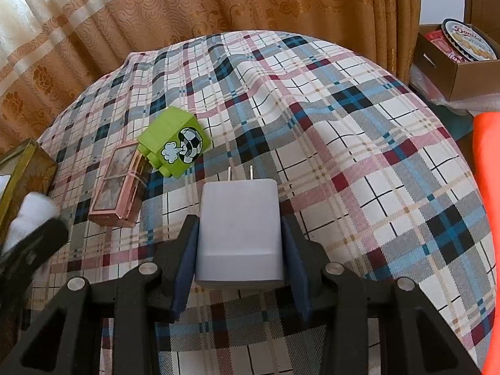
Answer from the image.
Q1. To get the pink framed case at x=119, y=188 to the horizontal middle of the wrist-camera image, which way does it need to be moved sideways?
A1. Right.

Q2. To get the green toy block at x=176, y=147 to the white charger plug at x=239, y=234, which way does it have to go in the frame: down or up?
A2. Down.

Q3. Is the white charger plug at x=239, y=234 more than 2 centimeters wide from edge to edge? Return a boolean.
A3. True

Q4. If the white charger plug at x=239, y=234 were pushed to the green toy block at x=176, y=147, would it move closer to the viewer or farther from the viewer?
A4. Farther.

